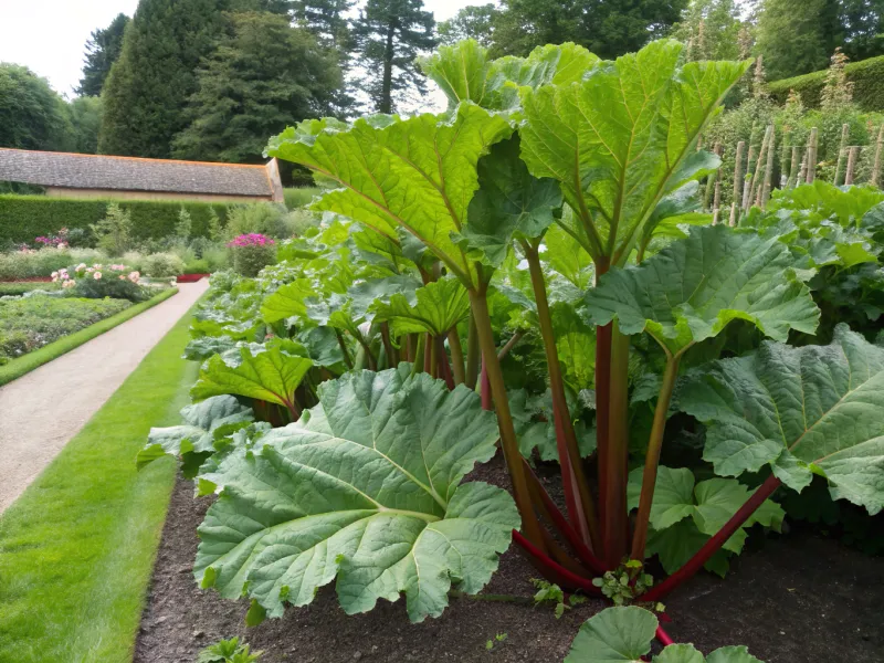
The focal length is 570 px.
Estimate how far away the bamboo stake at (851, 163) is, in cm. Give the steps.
Edge pixels: (854, 145), (847, 185)
Actual span ≈ 40.1 cm
Span in the image = √((854 − 847)² + (185 − 145)²) = 41 px
Distance from the camera = focal length × actual span / span in the image = 570 × 40.1 / 41 = 557.5 cm
